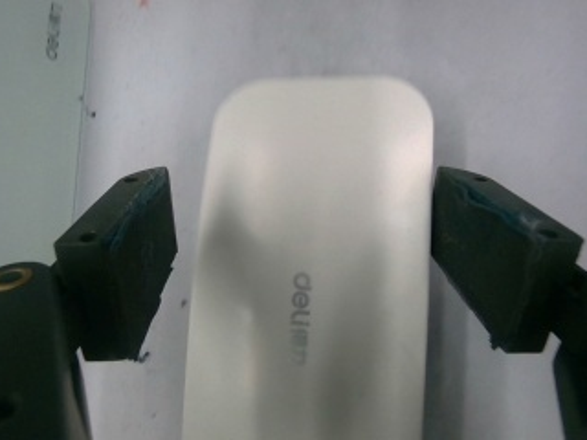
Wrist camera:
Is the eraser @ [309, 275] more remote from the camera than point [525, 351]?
Yes.
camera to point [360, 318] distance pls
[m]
0.092m.
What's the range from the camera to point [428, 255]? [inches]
3.7in.
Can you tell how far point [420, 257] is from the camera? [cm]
9.3cm.
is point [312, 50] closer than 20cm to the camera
Yes.
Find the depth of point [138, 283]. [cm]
8.0cm.
